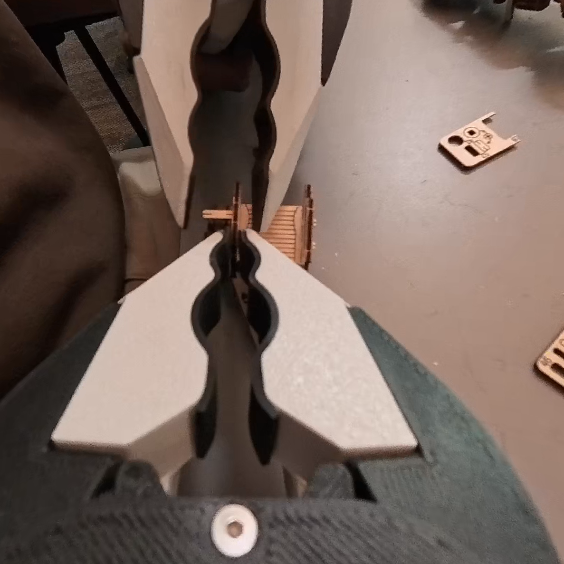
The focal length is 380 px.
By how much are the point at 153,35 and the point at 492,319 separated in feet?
0.559

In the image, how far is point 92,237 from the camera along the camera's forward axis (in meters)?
0.226

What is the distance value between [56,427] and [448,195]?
18.7 centimetres

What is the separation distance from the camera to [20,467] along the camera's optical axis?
0.187 feet

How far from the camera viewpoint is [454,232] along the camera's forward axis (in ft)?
0.605

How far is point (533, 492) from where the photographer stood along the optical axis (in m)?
0.142

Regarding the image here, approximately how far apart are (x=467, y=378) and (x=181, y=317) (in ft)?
0.395

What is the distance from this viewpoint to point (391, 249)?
7.26 inches

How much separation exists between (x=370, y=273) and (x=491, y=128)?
10.2cm

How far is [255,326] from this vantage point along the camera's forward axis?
0.367ft

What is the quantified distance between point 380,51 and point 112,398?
0.253 meters

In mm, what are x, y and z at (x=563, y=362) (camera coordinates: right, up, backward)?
(101, -29, -155)

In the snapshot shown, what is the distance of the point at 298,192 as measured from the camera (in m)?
0.203

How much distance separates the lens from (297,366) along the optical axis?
0.263ft

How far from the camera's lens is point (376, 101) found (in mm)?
222

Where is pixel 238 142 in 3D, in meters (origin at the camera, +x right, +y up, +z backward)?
(-0.027, 0.083, -0.222)

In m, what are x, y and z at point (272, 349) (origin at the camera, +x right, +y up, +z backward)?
(-0.003, -0.014, -0.083)
